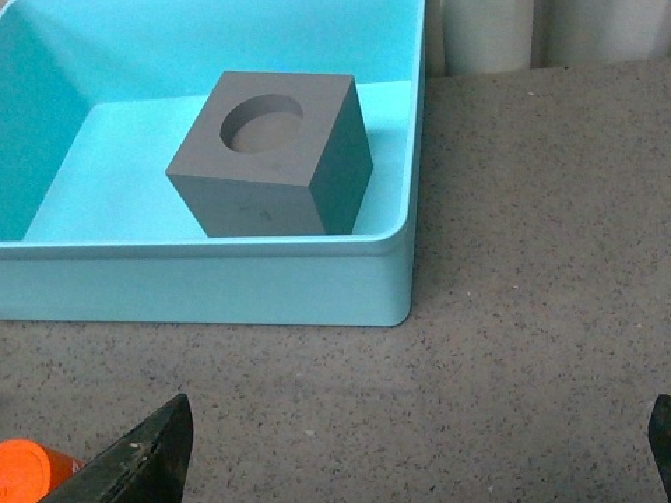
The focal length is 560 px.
Current distance from fingertips to the round-recess cube?
[A] 471 millimeters [B] 235 millimeters
[B] 235 millimeters
Forward distance along the tool axis, fingertips to the cylinder?
[A] 42 millimeters [B] 78 millimeters
[B] 78 millimeters
gripper has to go right for the cylinder?
[A] No [B] Yes
[A] No
